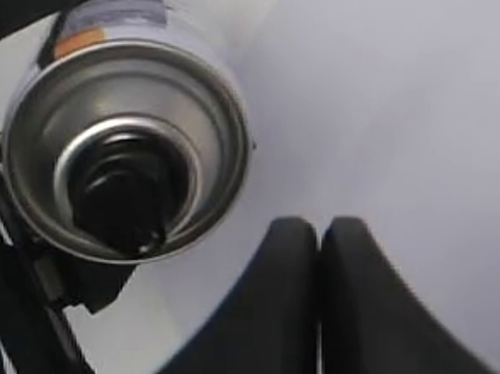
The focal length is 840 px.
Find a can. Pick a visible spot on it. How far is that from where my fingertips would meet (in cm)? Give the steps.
Where the fingertips would meet: at (317, 328), depth ≈ 12.0 cm
Can: at (125, 133), depth ≈ 18.0 cm
Ahead = object depth - fingertip depth = 18.0 - 12.0 = 6.0 cm
Right of the fingertips ≈ -4.1 cm
Down from the fingertips ≈ -2.5 cm
Distance = √(ahead² + right² + down²) = √(6.0² + (-4.1)² + (-2.5)²) = 7.7 cm
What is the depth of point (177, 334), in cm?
35.2
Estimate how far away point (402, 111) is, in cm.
29.8
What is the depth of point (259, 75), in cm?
36.6
